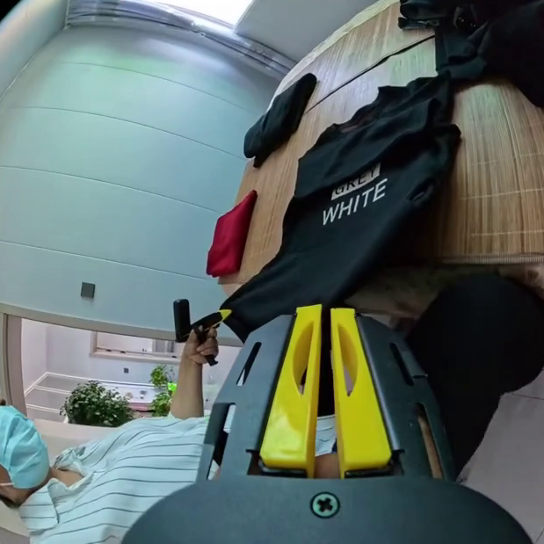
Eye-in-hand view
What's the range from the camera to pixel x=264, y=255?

1034 millimetres.

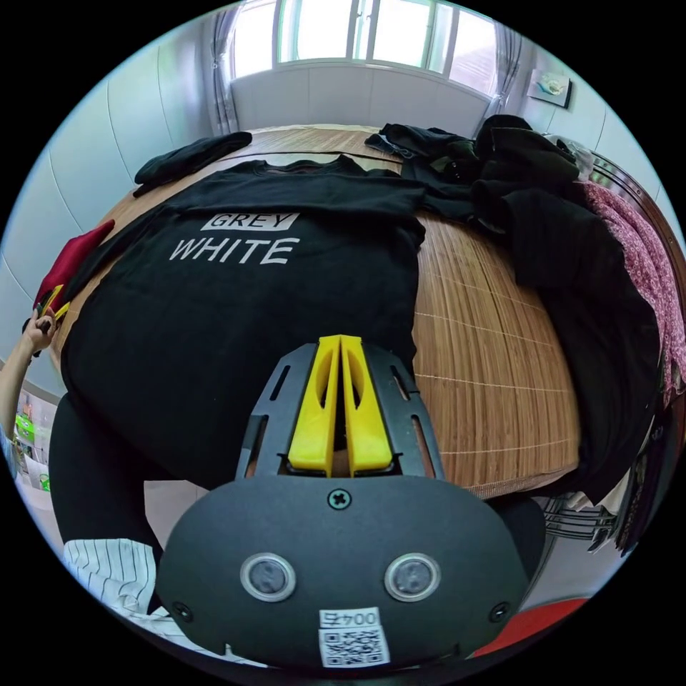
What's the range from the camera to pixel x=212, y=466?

133 millimetres.

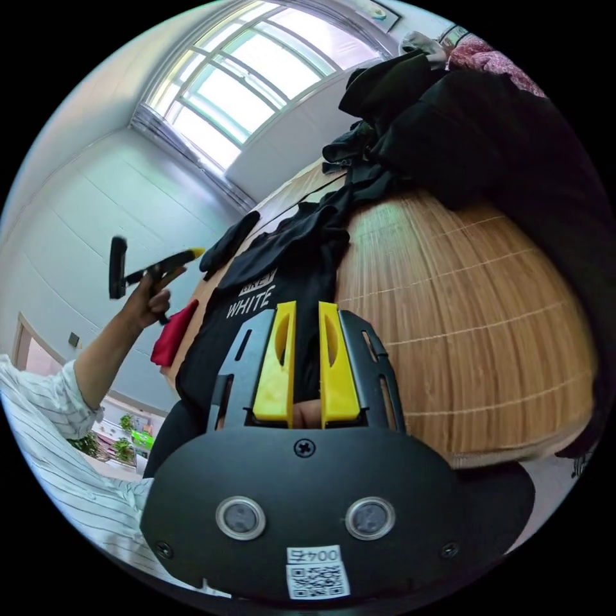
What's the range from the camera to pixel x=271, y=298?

383 millimetres.

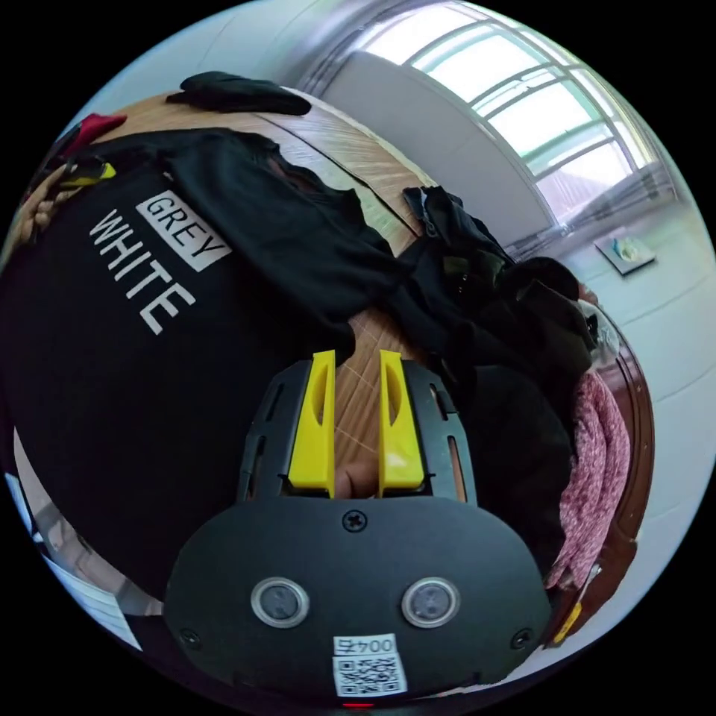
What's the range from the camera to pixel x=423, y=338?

347 millimetres.

